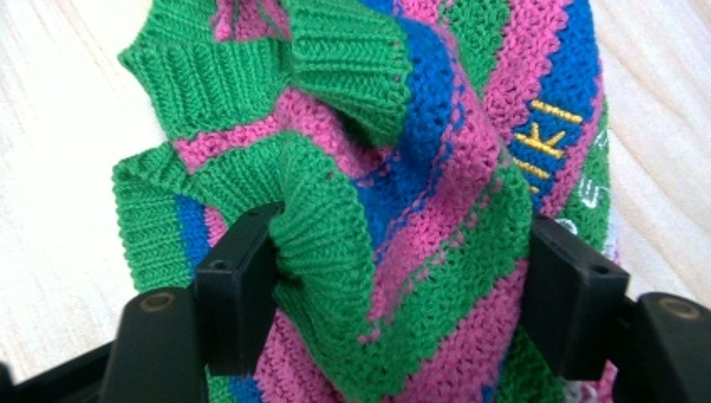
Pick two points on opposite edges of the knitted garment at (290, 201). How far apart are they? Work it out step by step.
Physical span: about 12.2 cm
Edges: (118, 201), (609, 201)
Span in pixels = 609 - 118 = 491 px
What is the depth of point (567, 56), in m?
0.083
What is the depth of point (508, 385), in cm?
8.2
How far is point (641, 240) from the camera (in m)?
0.113
